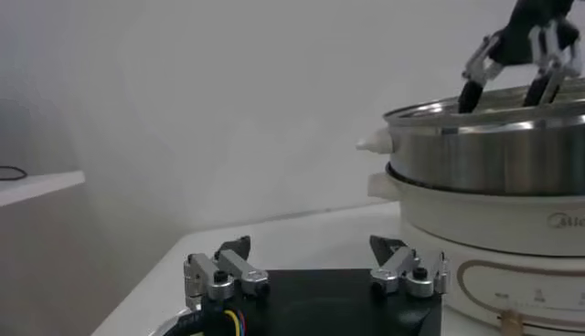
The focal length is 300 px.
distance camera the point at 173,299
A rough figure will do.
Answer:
approximately 18 inches
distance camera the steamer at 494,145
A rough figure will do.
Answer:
approximately 10 inches
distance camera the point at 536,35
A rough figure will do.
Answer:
approximately 12 inches
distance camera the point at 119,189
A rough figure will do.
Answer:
approximately 29 inches
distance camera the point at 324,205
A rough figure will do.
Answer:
approximately 28 inches
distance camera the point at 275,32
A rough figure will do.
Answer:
approximately 25 inches
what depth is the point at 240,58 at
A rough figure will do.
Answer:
approximately 25 inches
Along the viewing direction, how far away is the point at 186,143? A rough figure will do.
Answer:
approximately 27 inches
